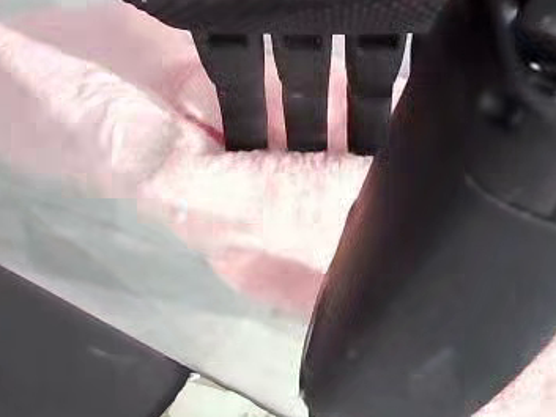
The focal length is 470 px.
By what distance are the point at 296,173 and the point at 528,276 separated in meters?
0.090

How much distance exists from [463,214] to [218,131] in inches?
4.23

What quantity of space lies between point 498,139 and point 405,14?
0.035m

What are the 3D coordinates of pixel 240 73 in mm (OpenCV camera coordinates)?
(-10, -37, 129)

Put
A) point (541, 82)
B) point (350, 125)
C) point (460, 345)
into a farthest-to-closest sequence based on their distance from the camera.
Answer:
point (350, 125) → point (460, 345) → point (541, 82)

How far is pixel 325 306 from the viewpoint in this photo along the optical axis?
0.092 meters

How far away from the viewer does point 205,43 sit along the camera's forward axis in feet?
0.398

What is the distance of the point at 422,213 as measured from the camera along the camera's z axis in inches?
2.37

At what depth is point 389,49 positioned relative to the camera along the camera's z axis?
10.7cm

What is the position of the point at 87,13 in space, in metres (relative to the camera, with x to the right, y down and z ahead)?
(-0.073, -0.077, 0.195)

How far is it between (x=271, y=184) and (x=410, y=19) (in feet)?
0.254

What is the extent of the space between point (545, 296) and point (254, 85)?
0.096 metres

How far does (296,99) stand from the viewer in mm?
132

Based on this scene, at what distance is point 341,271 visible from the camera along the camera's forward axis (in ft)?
0.282

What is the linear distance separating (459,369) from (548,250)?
2.7 cm

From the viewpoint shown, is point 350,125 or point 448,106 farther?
point 350,125

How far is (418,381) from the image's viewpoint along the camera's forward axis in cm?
7.8

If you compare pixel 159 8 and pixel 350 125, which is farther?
pixel 350 125

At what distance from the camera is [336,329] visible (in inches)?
3.35

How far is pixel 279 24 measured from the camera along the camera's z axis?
8.4cm

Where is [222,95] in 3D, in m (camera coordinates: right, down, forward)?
(-0.015, -0.032, 0.136)

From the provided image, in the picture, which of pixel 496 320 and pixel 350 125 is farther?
pixel 350 125

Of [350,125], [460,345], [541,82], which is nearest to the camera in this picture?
[541,82]
